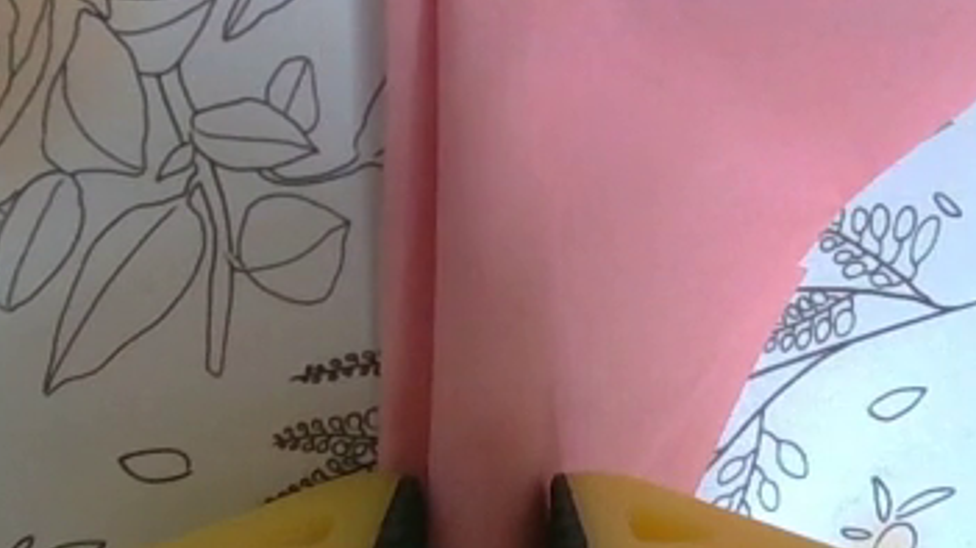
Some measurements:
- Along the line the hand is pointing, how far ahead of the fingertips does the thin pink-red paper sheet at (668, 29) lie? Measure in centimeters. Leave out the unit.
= 1.9
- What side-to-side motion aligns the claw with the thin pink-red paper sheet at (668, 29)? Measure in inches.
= right by 0.6
